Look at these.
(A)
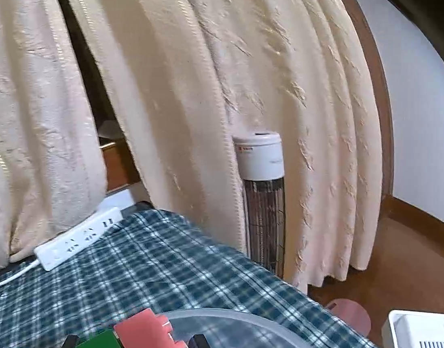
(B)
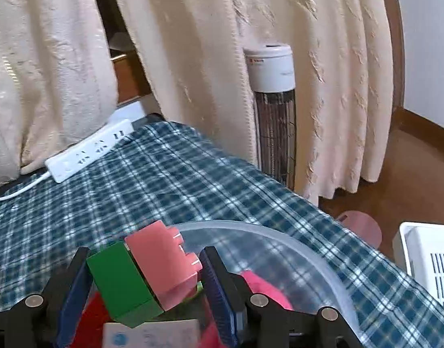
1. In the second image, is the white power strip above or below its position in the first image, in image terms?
above
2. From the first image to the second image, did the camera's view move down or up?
down
